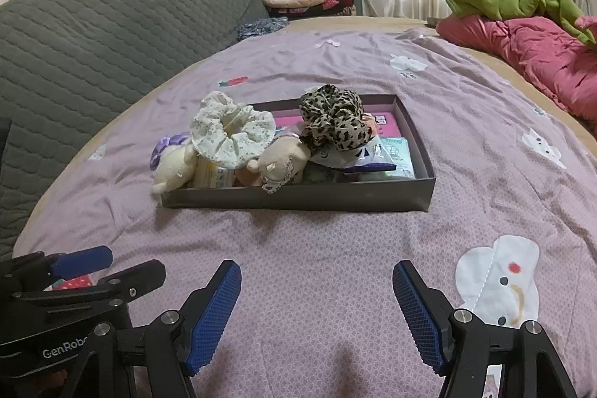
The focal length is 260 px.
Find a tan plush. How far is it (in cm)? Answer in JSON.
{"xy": [281, 164], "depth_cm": 20.9}
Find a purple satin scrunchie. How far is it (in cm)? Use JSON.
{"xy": [167, 143], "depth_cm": 27.1}
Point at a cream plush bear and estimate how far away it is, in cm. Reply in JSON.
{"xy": [174, 168], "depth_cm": 22.6}
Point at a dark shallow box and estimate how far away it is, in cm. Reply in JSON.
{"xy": [298, 197], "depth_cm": 23.8}
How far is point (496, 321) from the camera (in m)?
0.144
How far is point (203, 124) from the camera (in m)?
0.236
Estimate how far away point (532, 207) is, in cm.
21.7
